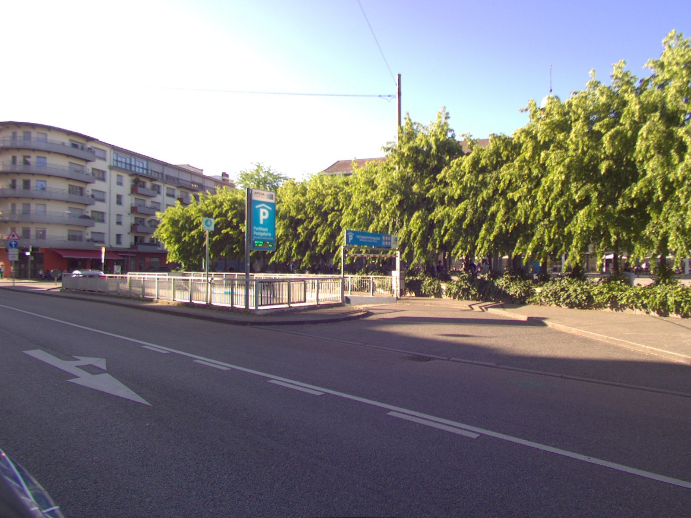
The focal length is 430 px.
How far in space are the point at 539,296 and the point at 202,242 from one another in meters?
26.7

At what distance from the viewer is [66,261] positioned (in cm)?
5567

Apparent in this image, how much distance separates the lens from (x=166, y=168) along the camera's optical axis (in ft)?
236

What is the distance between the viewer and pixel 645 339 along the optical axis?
849cm

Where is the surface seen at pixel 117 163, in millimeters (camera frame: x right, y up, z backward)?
(-32754, 13306, -62832)

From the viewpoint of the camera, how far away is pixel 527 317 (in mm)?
12264

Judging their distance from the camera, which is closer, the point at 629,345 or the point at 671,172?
the point at 629,345

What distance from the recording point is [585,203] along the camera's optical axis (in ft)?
45.3

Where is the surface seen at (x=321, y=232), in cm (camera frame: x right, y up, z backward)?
(-149, 161, -2686)

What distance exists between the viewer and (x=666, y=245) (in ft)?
38.8

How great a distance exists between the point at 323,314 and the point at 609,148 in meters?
9.46

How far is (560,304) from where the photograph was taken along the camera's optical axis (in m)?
14.7

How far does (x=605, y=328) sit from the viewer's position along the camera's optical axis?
10068mm

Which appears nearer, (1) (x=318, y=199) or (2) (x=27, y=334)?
(2) (x=27, y=334)

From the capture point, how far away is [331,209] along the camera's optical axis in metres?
26.7

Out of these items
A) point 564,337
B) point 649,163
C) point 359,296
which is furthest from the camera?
point 359,296

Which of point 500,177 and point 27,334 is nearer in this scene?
point 27,334

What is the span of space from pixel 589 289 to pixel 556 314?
2.19 m

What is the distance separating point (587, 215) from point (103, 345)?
42.4 feet

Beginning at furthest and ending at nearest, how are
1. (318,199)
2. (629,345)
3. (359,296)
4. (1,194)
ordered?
(1,194) > (318,199) > (359,296) > (629,345)

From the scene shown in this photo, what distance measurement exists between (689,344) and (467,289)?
9.88 m

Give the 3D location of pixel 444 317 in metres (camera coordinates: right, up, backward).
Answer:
(3.12, -1.77, -13.43)

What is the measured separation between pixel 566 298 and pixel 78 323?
15.0m
